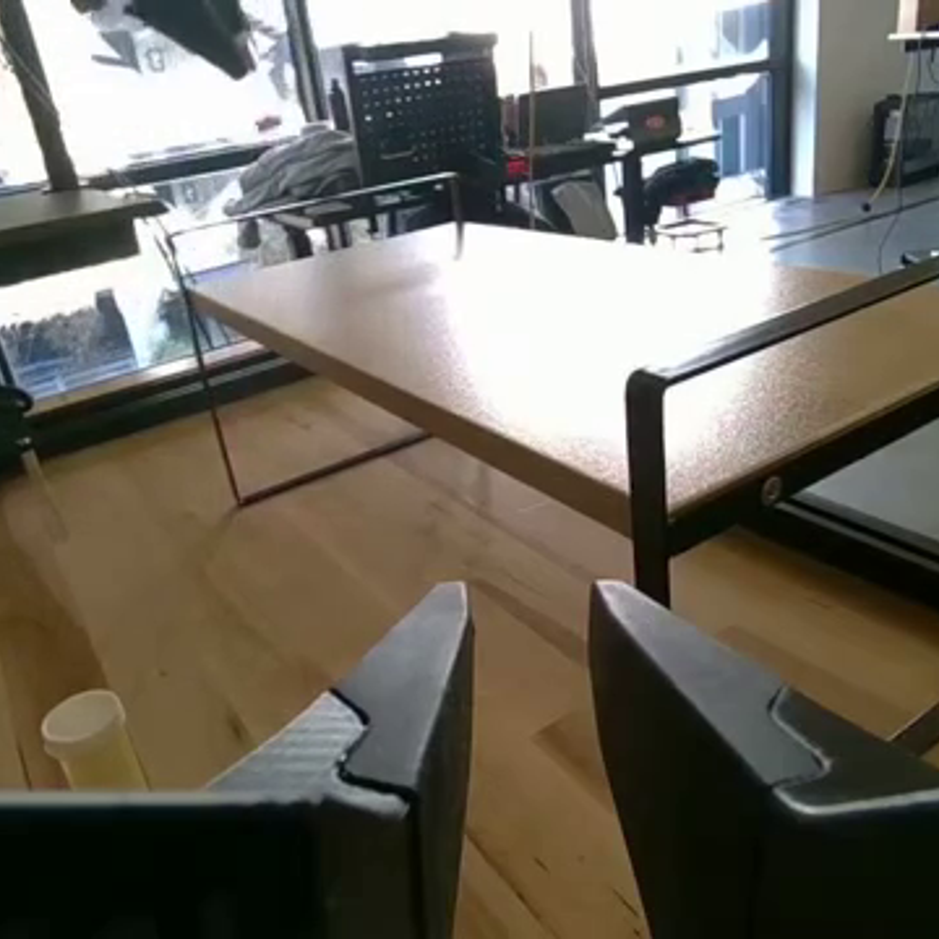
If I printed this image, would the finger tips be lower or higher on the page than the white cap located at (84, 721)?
higher

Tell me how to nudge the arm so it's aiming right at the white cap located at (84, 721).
14.2 centimeters left / 12.6 centimeters down

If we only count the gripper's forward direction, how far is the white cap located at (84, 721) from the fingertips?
14.5 centimeters

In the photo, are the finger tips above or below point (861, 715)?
above

